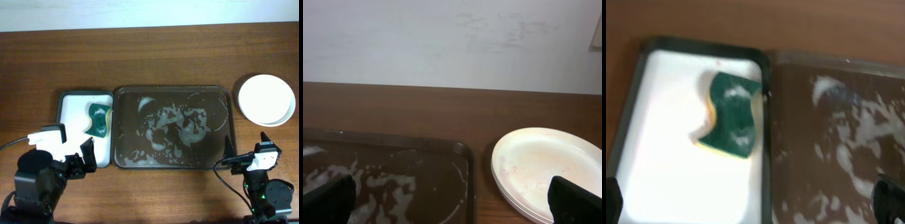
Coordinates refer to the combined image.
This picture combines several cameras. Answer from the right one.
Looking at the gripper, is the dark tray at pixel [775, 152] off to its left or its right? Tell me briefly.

That's right.

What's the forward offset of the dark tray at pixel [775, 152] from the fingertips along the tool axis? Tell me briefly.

It's 218 millimetres.

